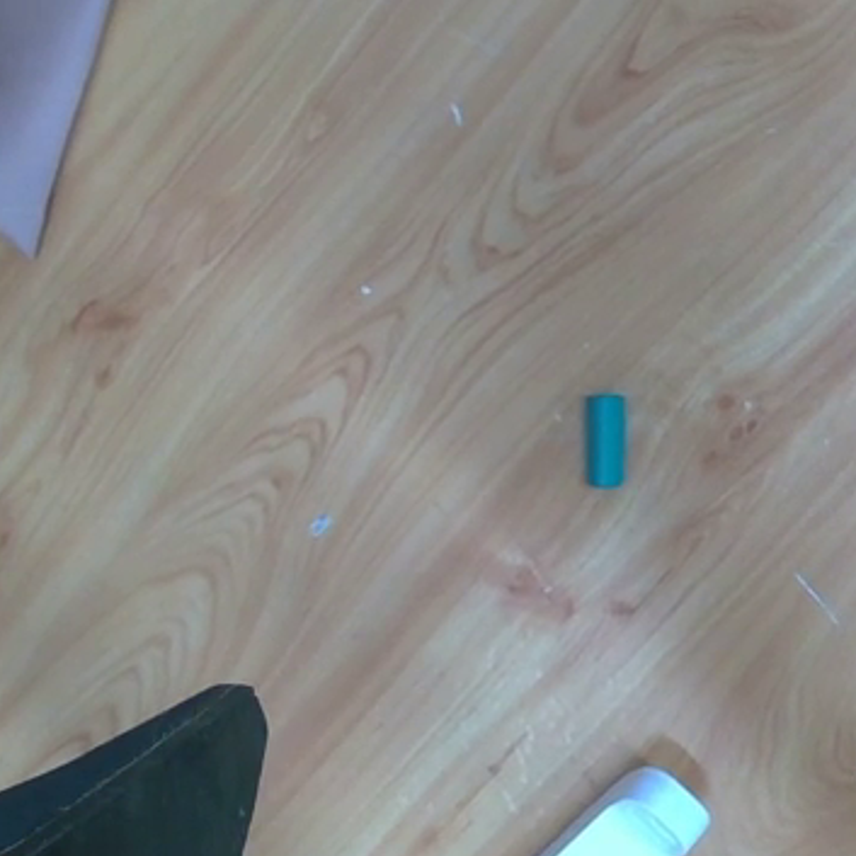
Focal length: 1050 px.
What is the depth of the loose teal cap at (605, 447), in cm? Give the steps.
Actual size ≈ 3.1 cm
Endpoints: (605, 394), (605, 488)
Size in pixels = 488 − 394 = 94 px
Distance from the camera = focal length × actual size ÷ size in pixels = 1050 × 3.1 ÷ 94 = 34.6 cm
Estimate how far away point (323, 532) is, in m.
0.37
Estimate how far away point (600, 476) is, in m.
0.35
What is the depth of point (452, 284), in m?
0.35
